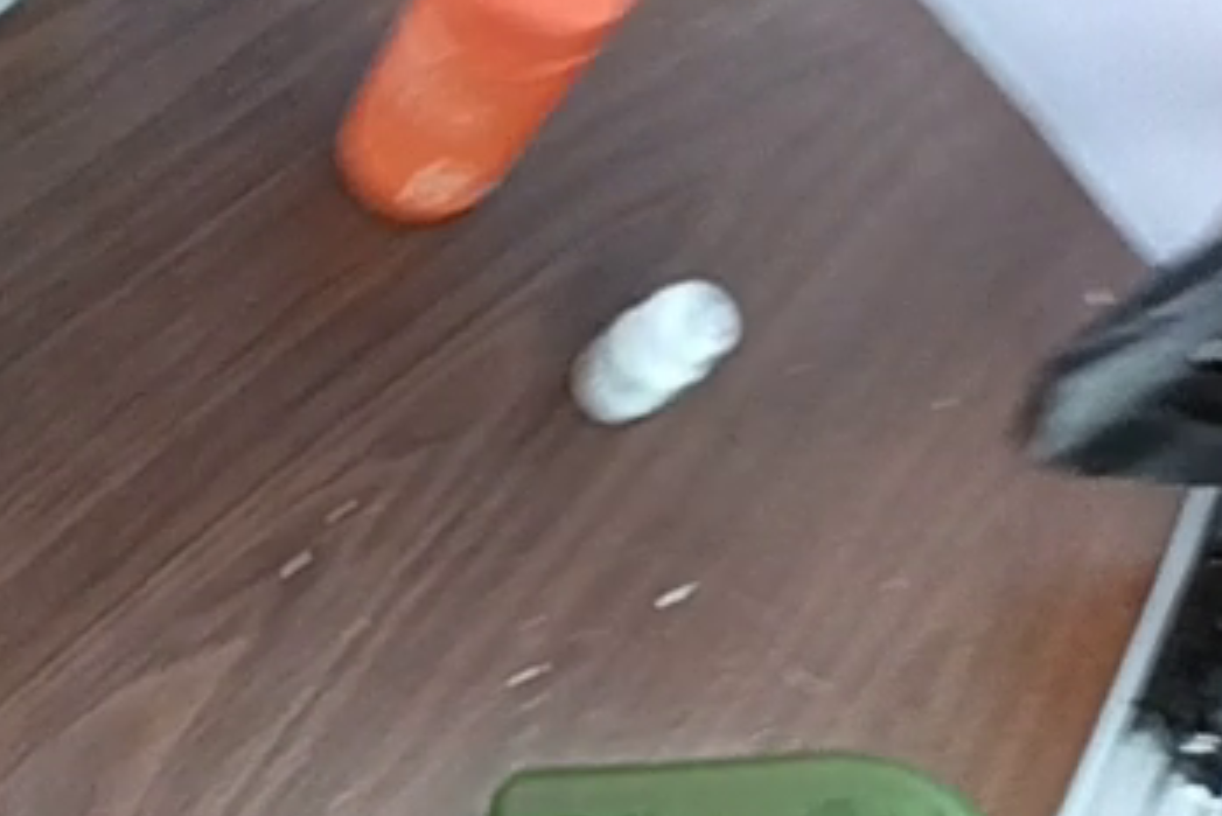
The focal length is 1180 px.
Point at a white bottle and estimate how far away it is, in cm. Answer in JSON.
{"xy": [663, 341], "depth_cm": 35.7}
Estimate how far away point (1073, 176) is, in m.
0.606
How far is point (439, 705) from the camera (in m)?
0.325
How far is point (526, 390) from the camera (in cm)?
37.8
